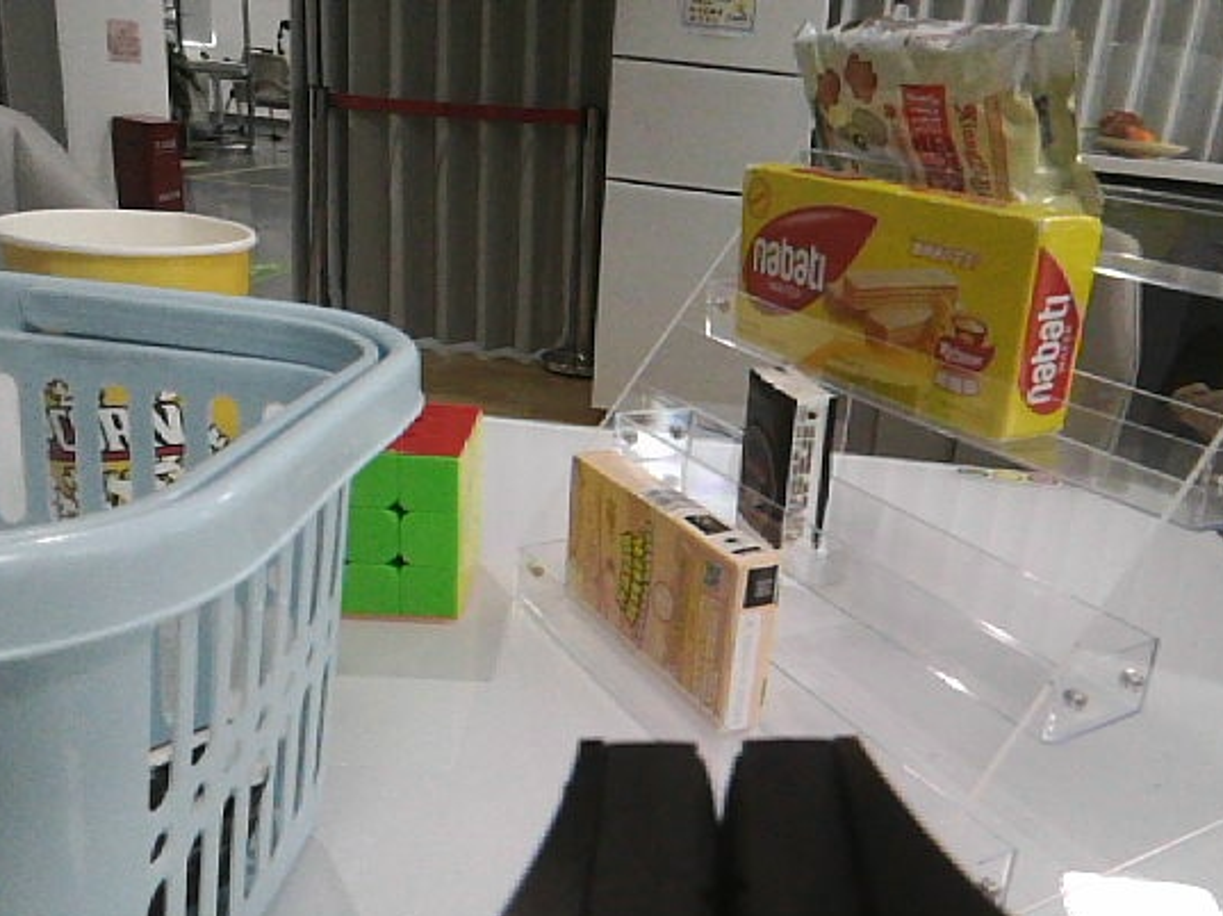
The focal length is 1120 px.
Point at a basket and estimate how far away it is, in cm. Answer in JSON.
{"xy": [156, 627], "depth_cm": 22.6}
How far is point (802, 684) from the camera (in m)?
0.550
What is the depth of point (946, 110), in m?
0.501
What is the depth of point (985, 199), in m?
0.492
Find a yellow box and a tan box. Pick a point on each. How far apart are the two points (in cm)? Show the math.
Yellow box: pixel (937, 301), depth ≈ 47.8 cm
Tan box: pixel (684, 582), depth ≈ 50.3 cm
Offset in the image plane ≈ 16.2 cm
Depth offset = 50.3 - 47.8 = 2.5 cm
Total distance = √(offset in the image plane² + depth offset²) = √(16.2² + 2.5²) = 16.4 cm
